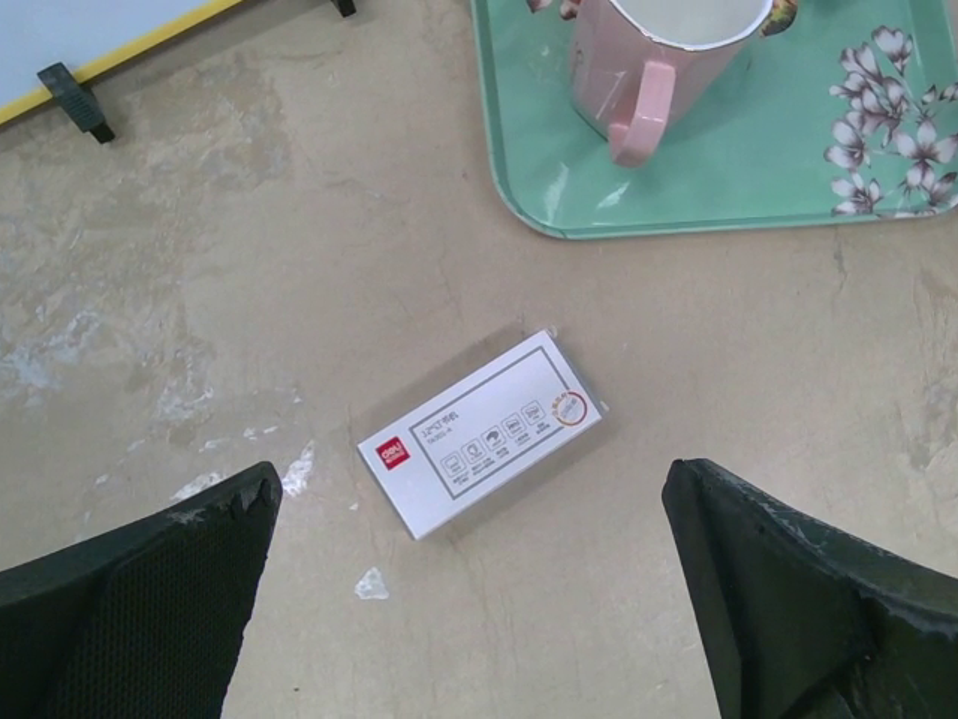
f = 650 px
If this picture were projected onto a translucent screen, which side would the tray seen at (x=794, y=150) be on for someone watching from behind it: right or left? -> Left
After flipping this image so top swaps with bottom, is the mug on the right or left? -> Right
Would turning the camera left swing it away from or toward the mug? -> Away from
